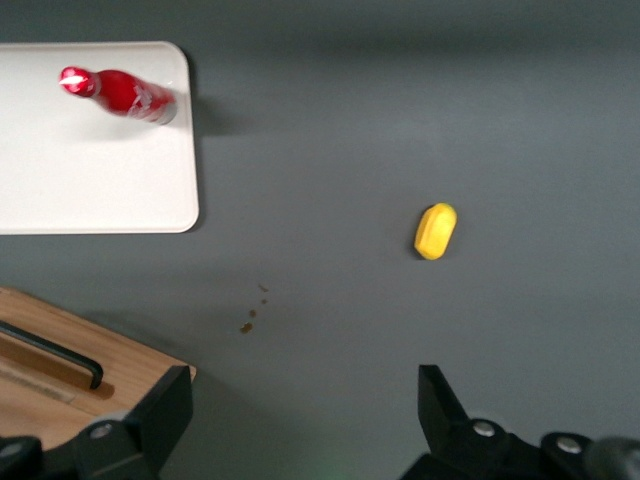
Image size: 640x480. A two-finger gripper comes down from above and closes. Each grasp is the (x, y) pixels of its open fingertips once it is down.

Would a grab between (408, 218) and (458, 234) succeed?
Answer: Yes

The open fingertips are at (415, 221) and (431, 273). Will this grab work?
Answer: No

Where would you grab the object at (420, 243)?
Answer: [[406, 221], [455, 241]]

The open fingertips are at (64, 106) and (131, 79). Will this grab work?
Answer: Yes

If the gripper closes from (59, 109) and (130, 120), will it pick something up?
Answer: No

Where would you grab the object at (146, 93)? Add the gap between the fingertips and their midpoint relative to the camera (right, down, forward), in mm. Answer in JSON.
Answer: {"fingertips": [[81, 61], [100, 115]], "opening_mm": 57, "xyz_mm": [-252, -164, 411]}

